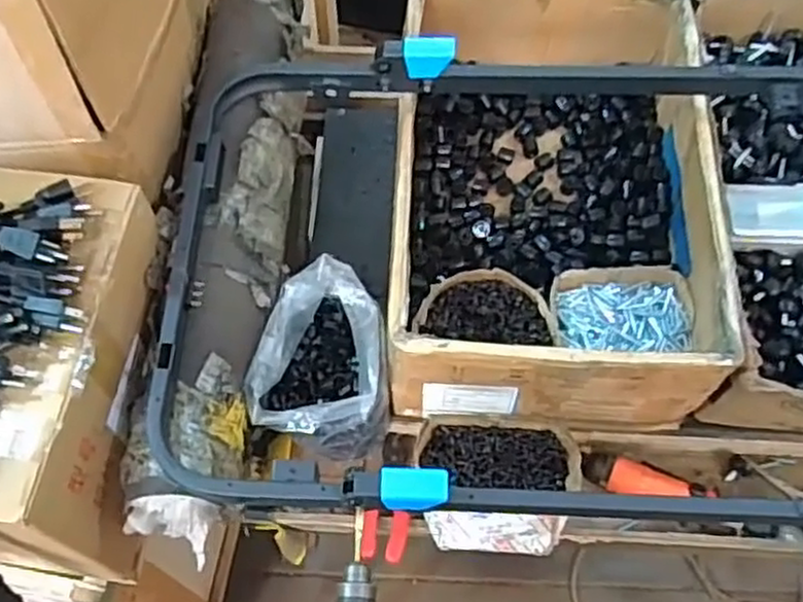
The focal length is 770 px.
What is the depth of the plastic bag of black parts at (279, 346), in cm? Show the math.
Edge pixels: (325, 253), (325, 457)
Physical size ≈ 22.7 cm
Apparent size = 457 − 253 = 204 px
Distance from the camera = focal length × physical size / apparent size = 770 × 22.7 / 204 = 85.7 cm
